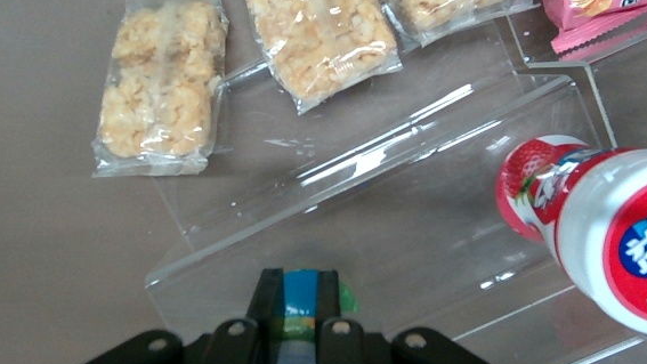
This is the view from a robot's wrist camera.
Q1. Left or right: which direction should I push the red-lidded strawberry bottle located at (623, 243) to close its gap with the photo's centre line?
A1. Left.

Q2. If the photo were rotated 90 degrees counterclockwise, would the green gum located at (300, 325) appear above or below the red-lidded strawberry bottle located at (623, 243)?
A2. Below.

